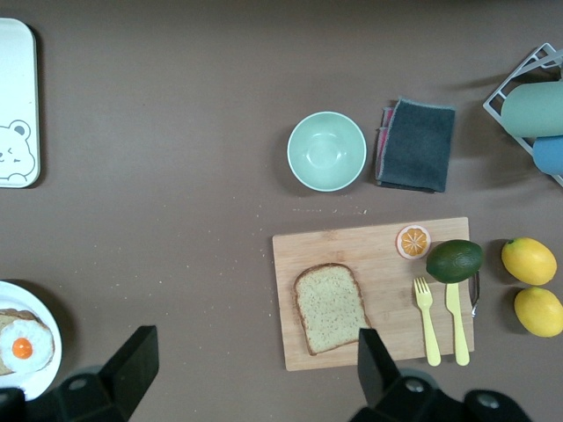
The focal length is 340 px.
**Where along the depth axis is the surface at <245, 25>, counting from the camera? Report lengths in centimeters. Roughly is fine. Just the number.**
55

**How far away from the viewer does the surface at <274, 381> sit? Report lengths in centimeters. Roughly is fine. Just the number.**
60

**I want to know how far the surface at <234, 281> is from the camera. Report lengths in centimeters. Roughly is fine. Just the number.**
59

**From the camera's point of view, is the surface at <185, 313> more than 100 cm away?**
No

